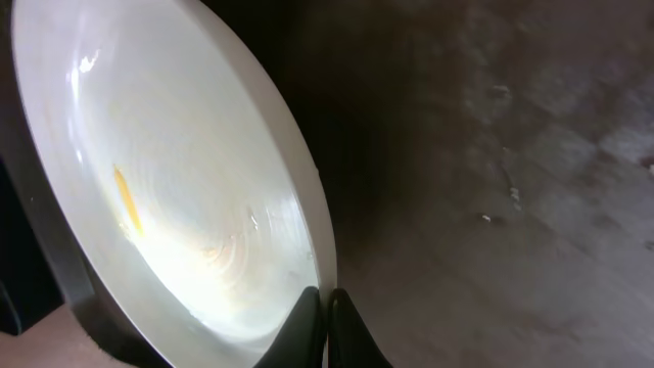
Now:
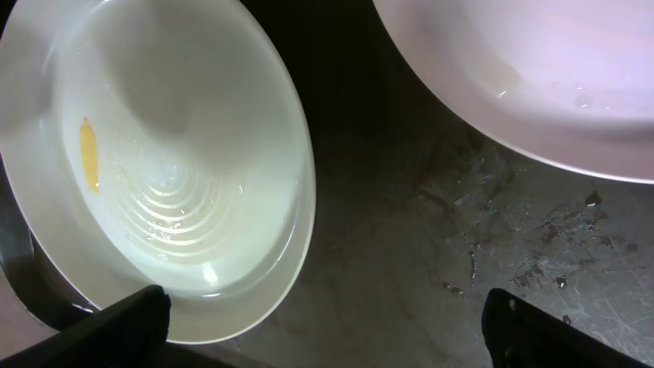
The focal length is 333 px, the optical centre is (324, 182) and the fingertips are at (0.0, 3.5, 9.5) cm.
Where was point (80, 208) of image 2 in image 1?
[133, 252]
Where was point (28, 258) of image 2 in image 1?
[92, 297]
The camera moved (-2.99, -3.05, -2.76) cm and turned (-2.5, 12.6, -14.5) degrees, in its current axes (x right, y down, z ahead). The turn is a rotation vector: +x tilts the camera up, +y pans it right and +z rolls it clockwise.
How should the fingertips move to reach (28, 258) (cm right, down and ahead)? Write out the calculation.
Match in image 1: (92, 297)
Lens distortion: small
Without the rotation = (92, 297) rotated by (2.5, -12.6, 14.5) degrees = (-61, 220)
Disparity in x = -61 − 28 = -89 px
Pixels from centre = -61 − 324 = -385 px
Depth = (focal length × move right − pixels from centre × move ahead) / disparity = (333 × (-2.99) − (-385) × (-2.76)) / (-89) = (-995.67 − 1062.6) / (-89) = -2058.27 / (-89) = 23.1 cm
Right of the camera ≈ -20.8 cm
Down from the camera ≈ 5.3 cm
Offset = (right, down, depth) − fingertips = (-20.8, 5.3, 23.1) − (0.0, 3.5, 9.5) = (-20.8, 1.8, 13.6) cm
Is that point where the fingertips would close? no
